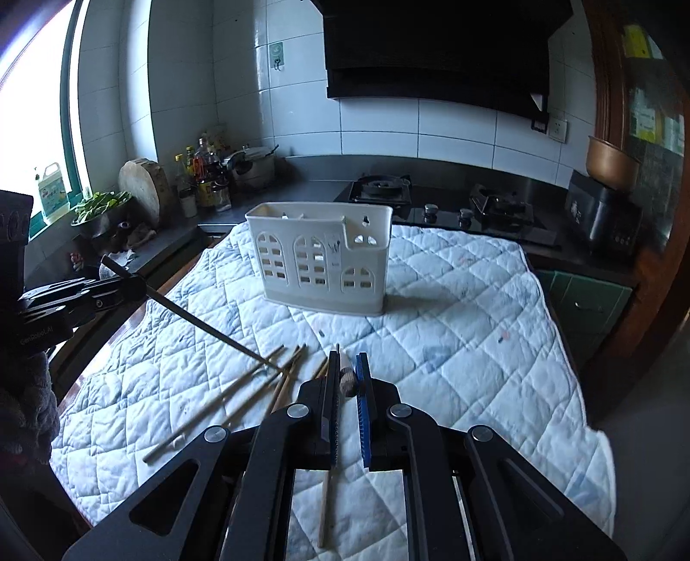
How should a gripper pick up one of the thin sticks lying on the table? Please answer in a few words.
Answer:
Grip it gently near the middle.
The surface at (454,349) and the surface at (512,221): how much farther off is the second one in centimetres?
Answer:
39.6
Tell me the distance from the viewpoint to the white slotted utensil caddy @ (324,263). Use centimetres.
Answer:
33.9
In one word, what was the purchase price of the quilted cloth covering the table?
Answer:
Unknown
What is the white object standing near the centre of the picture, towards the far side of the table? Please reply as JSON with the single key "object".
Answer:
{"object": "slotted utensil caddy"}
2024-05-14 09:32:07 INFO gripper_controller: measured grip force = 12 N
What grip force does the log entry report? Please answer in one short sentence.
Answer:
The log entry reports a grip force of 12 N.
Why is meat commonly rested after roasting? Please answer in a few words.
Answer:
To help it retain its juices.
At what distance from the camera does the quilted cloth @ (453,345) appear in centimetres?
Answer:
32.5
